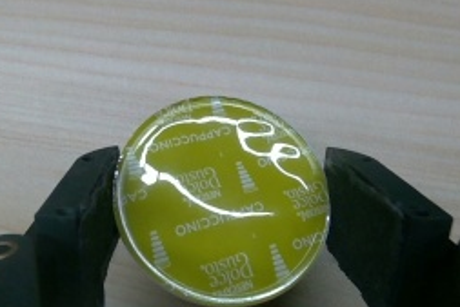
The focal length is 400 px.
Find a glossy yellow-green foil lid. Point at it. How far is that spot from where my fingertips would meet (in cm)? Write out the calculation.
Where the fingertips would meet: at (217, 179), depth ≈ 11.2 cm
Glossy yellow-green foil lid: at (222, 198), depth ≈ 8.2 cm
Ahead = object depth - fingertip depth = 8.2 - 11.2 = -3.0 cm
Right of the fingertips ≈ -0.1 cm
Down from the fingertips ≈ 0.2 cm
Distance = sqrt(ahead^2 + right^2 + down^2) = sqrt((-3.0)^2 + (-0.1)^2 + 0.2^2) = 3.0 cm
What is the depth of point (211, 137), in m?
0.087
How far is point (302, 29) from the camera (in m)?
0.157
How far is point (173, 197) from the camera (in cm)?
8.3
